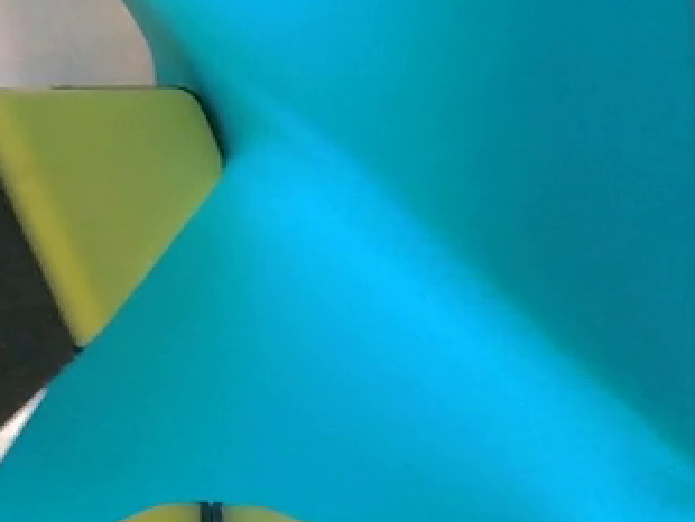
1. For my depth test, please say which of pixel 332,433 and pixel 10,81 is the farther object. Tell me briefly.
Pixel 10,81 is the farther one.
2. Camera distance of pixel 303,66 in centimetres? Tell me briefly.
About 11.0 cm.
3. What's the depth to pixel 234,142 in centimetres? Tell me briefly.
I'd estimate 13.4 cm.
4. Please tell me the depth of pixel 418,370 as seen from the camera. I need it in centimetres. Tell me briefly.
Its depth is about 12.2 cm.
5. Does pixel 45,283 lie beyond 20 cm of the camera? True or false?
False
